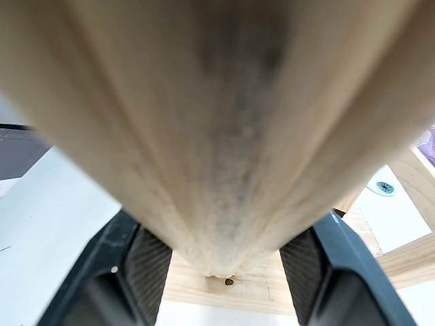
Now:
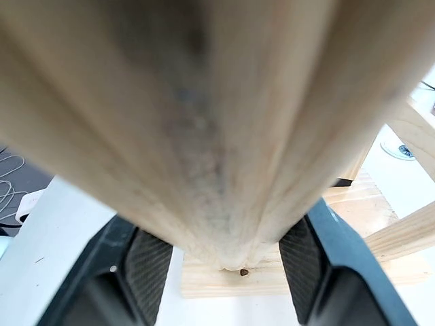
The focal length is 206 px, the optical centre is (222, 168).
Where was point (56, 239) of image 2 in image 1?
[22, 236]
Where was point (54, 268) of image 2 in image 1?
[12, 269]
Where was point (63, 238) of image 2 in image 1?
[30, 236]
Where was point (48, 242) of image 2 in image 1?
[12, 237]
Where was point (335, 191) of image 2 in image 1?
hidden
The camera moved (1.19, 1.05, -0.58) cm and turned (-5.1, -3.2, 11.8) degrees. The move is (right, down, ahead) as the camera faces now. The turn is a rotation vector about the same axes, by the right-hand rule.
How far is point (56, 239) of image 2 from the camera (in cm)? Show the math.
In image 1: (22, 236)
Lens distortion: small
With the camera's turn undone = (22, 236) rotated by (5.1, 3.2, -11.8) degrees = (63, 248)
Shift in y = 248 - 239 = 9 px, too small to triangulate
Depth ≈ 25.3 cm
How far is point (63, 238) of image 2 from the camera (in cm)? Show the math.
In image 1: (30, 236)
Lens distortion: small
With the camera's turn undone = (30, 236) rotated by (5.1, 3.2, -11.8) degrees = (70, 247)
Shift in y = 247 - 238 = 9 px, too small to triangulate
Depth ≈ 25.3 cm
